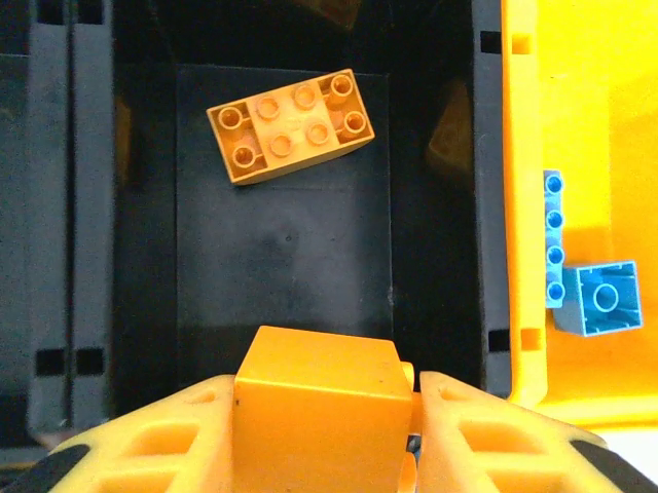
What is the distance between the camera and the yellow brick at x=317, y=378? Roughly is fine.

It's roughly 8 cm from the lens.

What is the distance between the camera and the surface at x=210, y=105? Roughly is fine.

It's roughly 18 cm from the lens.

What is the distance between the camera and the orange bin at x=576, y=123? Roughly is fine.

It's roughly 21 cm from the lens.

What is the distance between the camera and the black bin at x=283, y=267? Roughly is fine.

It's roughly 18 cm from the lens.

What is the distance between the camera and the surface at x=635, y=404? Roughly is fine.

It's roughly 17 cm from the lens.

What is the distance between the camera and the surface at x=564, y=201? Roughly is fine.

It's roughly 21 cm from the lens.

